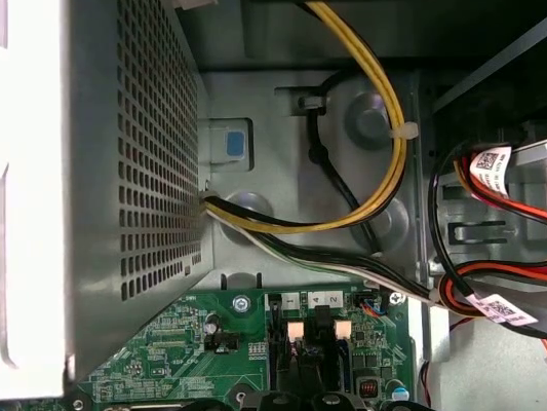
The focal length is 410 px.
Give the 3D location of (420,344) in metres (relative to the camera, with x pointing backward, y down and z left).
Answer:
(-0.200, 0.069, -0.073)

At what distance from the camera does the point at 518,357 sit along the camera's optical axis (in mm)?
209

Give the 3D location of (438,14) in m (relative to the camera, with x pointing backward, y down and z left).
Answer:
(-0.153, -0.071, -0.062)

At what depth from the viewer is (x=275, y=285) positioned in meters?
0.20

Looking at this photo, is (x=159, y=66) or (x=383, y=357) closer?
(x=159, y=66)

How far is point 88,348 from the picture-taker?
0.05 m

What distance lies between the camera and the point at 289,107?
208mm

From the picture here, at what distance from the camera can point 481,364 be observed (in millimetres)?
208

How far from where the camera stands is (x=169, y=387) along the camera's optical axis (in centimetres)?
18.6

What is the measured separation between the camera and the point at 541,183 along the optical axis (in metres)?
0.20

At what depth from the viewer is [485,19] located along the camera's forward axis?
156 mm

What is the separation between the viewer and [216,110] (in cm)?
20.6

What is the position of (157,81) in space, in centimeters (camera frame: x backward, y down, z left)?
(-10.0, -3.0, 2.9)

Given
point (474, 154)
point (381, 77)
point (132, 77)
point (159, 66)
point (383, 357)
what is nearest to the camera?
point (132, 77)

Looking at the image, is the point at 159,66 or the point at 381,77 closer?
the point at 159,66

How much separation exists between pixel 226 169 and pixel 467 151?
110 mm

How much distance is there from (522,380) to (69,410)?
0.23 m

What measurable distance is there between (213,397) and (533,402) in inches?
6.55

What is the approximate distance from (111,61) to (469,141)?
0.12m

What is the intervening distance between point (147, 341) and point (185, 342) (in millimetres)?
18

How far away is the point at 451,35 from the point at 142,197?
0.15 m

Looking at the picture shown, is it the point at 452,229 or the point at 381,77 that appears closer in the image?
the point at 381,77

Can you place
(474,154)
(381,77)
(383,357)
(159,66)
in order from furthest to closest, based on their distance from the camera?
(383,357) → (474,154) → (381,77) → (159,66)
